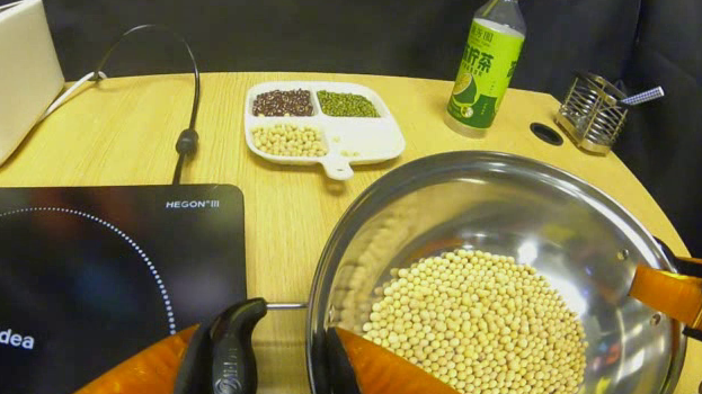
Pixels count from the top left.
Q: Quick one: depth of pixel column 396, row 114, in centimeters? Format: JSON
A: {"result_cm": 39.7}
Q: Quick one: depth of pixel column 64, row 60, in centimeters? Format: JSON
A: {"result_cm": 40.6}
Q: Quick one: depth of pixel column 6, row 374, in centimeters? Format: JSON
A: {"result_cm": 9.5}
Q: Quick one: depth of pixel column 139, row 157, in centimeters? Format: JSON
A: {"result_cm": 27.6}
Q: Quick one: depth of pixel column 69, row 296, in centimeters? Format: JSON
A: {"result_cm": 14.8}
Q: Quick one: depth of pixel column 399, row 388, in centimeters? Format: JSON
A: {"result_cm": 9.8}
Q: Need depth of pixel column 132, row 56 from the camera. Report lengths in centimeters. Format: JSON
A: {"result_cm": 45.1}
